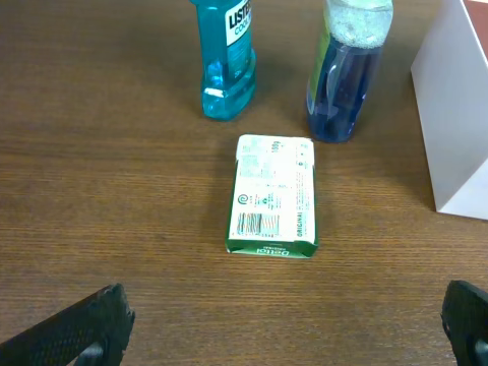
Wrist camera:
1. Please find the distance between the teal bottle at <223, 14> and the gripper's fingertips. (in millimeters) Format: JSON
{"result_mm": 194}
